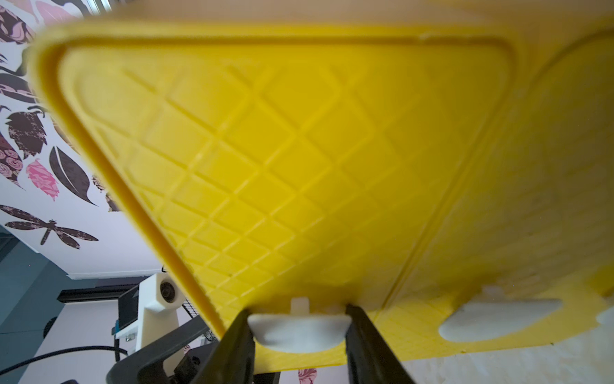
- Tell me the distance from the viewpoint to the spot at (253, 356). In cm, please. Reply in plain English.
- 8.3 centimeters.
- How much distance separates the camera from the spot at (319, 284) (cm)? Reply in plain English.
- Roughly 8.1 centimeters from the viewpoint.
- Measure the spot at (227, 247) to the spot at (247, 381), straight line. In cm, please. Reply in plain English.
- Estimated: 4.5 centimeters.
